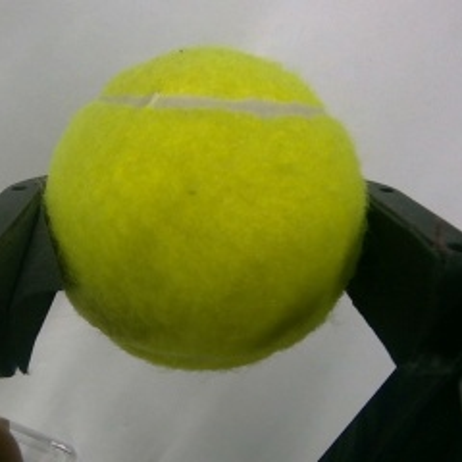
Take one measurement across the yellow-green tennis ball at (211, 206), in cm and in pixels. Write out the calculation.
Actual size: about 6.2 cm
Opposite edges: (59, 244), (358, 171)
Size in the image = sqrt((358 - 59)^2 + (244 - 171)^2) = 308 px
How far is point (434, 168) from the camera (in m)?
0.200
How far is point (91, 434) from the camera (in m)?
0.214
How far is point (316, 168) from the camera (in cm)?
7.7
